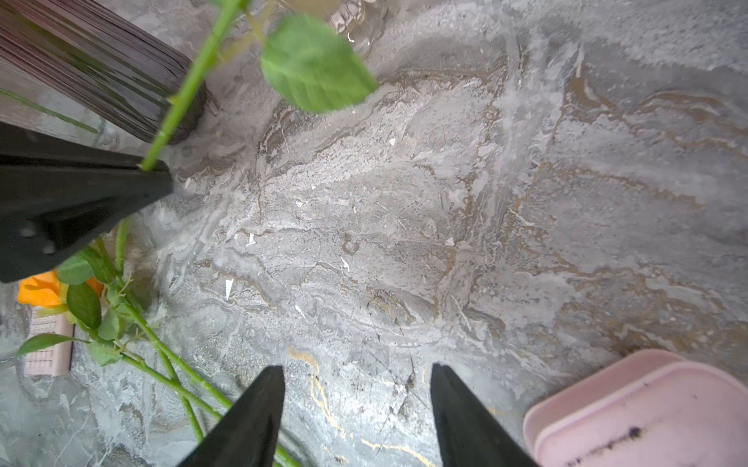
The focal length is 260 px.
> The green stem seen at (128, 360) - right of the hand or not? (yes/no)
no
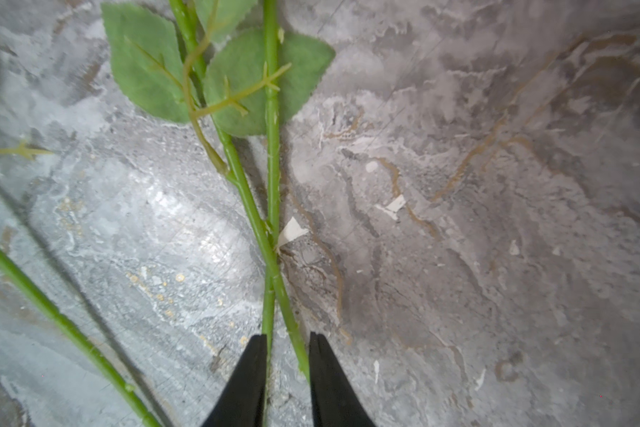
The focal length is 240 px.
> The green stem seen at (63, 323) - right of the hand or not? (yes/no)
no
